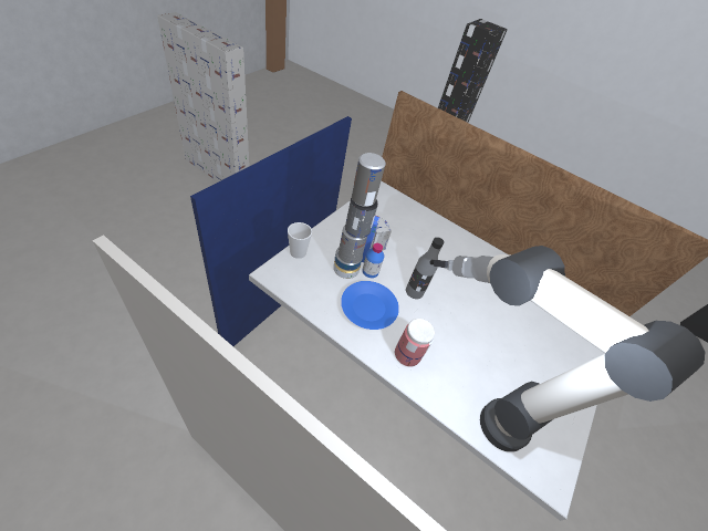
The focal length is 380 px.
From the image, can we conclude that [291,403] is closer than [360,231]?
Yes

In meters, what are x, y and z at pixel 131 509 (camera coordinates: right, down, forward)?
(-0.777, 0.850, 1.317)

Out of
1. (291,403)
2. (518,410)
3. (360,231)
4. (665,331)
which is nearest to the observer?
(291,403)

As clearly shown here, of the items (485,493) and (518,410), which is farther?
(485,493)

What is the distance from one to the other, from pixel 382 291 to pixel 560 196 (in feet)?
2.045

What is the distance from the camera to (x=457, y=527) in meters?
1.445

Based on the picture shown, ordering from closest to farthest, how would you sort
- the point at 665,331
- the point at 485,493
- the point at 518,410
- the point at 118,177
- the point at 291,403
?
the point at 291,403
the point at 665,331
the point at 518,410
the point at 485,493
the point at 118,177

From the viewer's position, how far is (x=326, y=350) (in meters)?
1.839

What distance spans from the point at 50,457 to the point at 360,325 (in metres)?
1.281

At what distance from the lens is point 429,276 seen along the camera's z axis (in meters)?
1.098

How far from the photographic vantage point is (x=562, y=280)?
2.225ft

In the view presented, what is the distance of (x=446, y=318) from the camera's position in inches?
45.43

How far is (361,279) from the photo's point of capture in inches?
47.17

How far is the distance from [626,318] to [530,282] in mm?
152

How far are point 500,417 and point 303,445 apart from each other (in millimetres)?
526

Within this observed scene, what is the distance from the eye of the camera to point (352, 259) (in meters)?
1.118

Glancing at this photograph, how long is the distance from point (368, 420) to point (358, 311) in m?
0.768

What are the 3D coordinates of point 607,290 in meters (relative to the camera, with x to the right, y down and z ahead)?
(0.833, 0.082, 1.239)

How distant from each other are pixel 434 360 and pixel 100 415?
1.343 m

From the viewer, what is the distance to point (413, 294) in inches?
46.08

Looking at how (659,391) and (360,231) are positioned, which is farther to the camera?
(360,231)

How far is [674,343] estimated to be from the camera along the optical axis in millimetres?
565

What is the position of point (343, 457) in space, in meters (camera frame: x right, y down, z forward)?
(-0.014, 0.254, 0.500)
